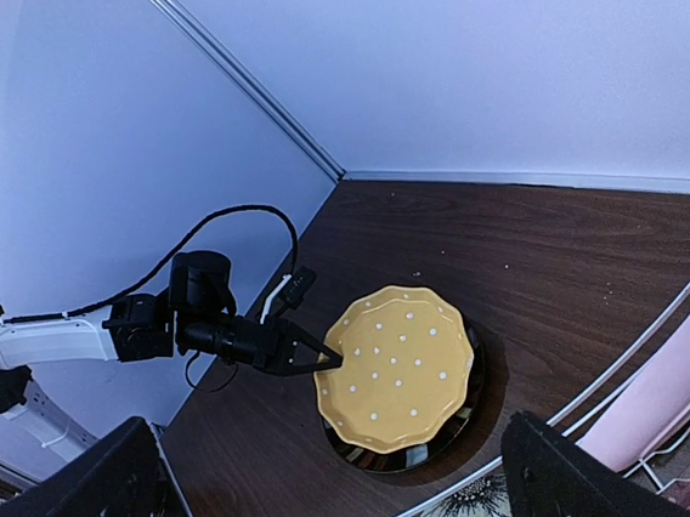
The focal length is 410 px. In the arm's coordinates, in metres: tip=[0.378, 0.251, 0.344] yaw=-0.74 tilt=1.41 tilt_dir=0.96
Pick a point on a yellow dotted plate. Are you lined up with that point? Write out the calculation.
Yellow dotted plate: at (397, 386)
Where the gripper would land if it went straight down: below the image
Gap right in the image ≈ -0.127 m
Gap up in the image ≈ 0.205 m
Image right, in the arm's axes = (cos(yaw), sin(yaw)) = (cos(-0.74), sin(-0.74)) = (0.738, -0.674)
Image up, in the arm's axes = (-sin(yaw), cos(yaw)) = (0.674, 0.738)
Move = gap right × image right + gap up × image up = -0.127 × (0.738, -0.674) + 0.205 × (0.674, 0.738) = (0.044, 0.237) m
New position = tip + move = (0.378, 0.251) + (0.044, 0.237) = (0.422, 0.488) m
Length of the move = √(0.044² + 0.237²) = 0.241 m
Lined up (within 0.02 m)? 0.241 ≥ 0.02, so no
